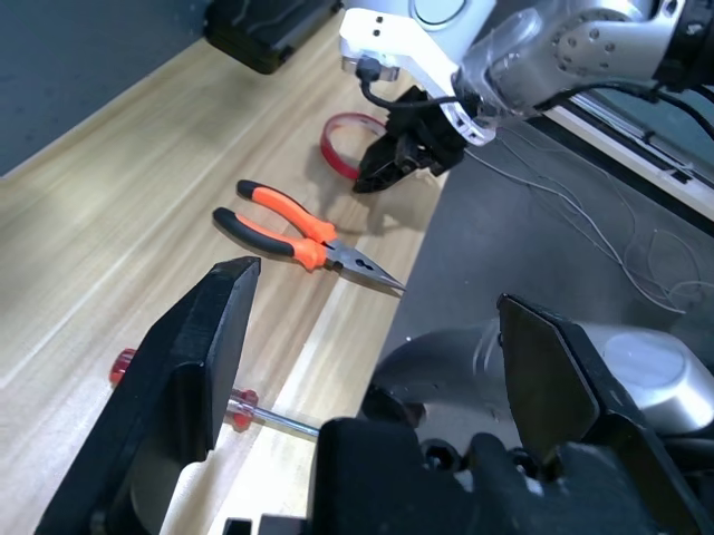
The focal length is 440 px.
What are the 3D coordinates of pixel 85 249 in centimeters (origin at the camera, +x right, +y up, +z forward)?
(-17.9, 1.3, 29.2)

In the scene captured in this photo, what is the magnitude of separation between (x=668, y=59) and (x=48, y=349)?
390 millimetres

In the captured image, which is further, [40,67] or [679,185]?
[679,185]

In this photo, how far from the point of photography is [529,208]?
1.527 meters

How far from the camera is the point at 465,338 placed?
17.99 inches

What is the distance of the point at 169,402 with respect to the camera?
0.251 ft

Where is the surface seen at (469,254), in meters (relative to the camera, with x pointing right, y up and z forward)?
(0.336, 0.043, 1.304)

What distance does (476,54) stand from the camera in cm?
30.7

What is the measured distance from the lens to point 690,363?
0.332 m

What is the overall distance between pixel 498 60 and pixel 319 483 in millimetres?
305

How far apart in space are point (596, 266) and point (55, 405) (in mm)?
1605

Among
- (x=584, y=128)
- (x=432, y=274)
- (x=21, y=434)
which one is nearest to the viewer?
(x=21, y=434)

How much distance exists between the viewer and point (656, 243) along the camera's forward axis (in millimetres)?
1715

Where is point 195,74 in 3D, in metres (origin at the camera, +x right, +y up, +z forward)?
(-0.149, 0.183, 0.412)

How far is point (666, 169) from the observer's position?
183.3 cm

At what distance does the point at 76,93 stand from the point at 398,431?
364 millimetres

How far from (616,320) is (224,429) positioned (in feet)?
4.790

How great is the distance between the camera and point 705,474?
0.263 meters

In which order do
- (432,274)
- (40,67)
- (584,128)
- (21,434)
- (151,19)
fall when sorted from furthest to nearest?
1. (584,128)
2. (432,274)
3. (151,19)
4. (40,67)
5. (21,434)

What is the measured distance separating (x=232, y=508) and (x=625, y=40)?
34.2cm

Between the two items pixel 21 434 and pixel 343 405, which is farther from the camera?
pixel 343 405

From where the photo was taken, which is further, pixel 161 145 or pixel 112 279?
pixel 161 145

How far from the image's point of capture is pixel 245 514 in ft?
0.802
